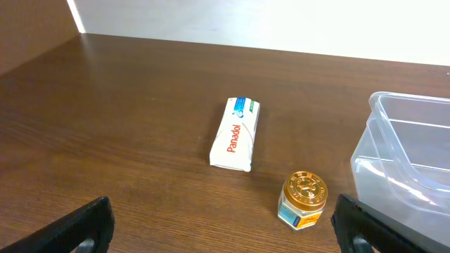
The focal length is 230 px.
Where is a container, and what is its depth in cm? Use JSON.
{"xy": [302, 199], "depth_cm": 20.6}
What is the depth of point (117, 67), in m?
0.498
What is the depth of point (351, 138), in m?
0.340
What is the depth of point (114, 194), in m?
0.263
